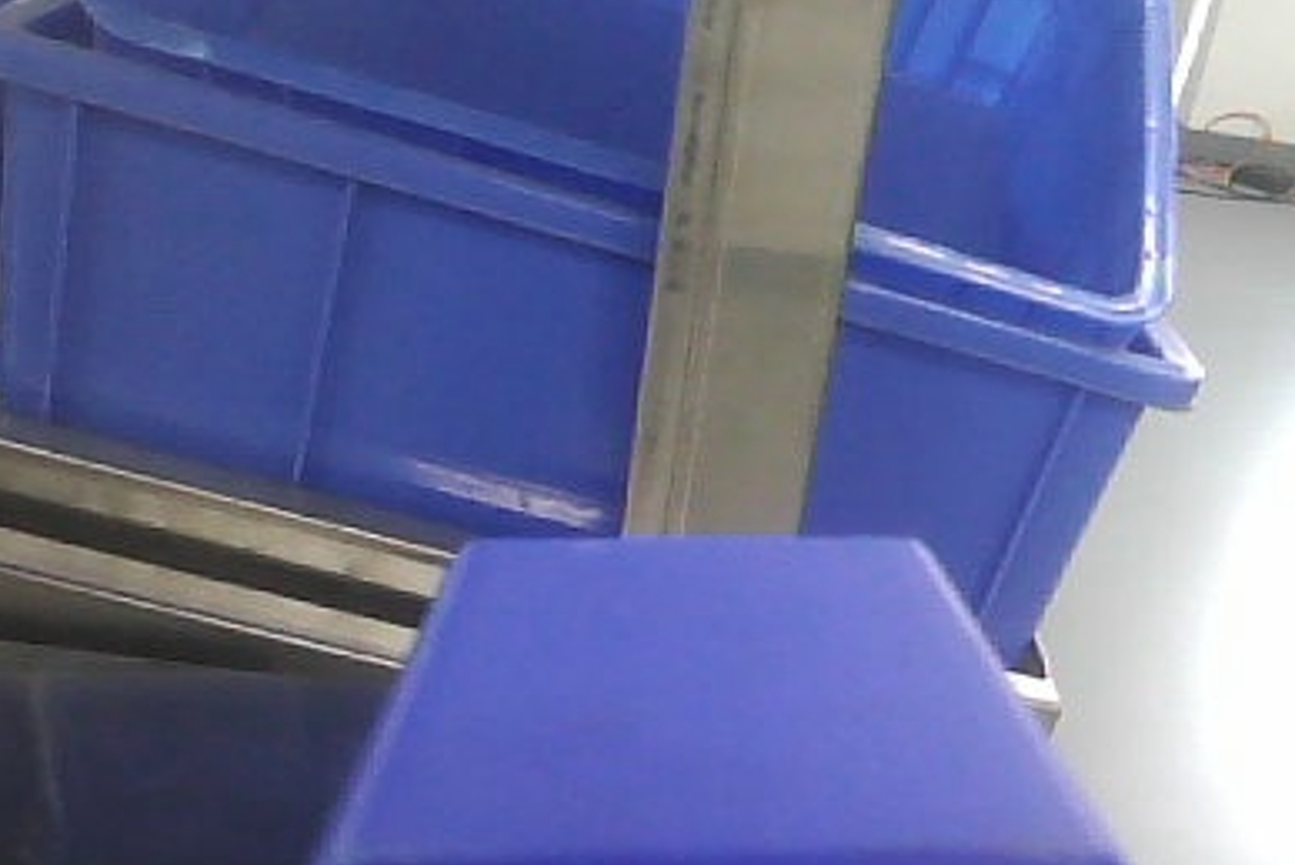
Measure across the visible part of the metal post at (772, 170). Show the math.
True size ~ 6.1 cm
Edges: (673, 158), (859, 182)
Size in pixels = sqrt((859 - 673)**2 + (182 - 158)**2) = 188 px
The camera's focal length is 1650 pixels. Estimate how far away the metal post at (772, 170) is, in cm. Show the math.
Distance from the camera = focal length * true size / size in pixels = 1650 * 6.1 / 188 = 53.5 cm
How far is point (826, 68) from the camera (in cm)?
51.6
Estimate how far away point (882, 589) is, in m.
0.104
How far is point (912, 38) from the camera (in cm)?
90.4
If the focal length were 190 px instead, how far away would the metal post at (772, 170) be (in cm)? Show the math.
Distance from the camera = focal length * true size / size in pixels = 190 * 6.1 / 188 = 6.2 cm
